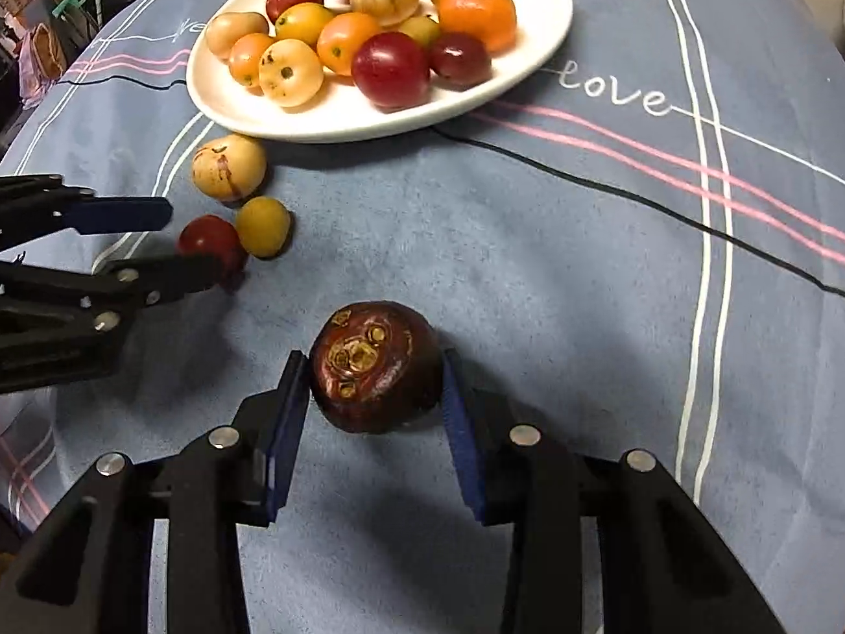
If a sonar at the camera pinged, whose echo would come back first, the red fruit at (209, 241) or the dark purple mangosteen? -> The dark purple mangosteen.
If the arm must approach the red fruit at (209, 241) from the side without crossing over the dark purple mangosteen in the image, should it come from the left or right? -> Left.
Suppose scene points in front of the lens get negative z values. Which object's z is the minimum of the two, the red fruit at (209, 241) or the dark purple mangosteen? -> The red fruit.
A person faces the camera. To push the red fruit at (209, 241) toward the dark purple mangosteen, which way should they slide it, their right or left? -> Left.
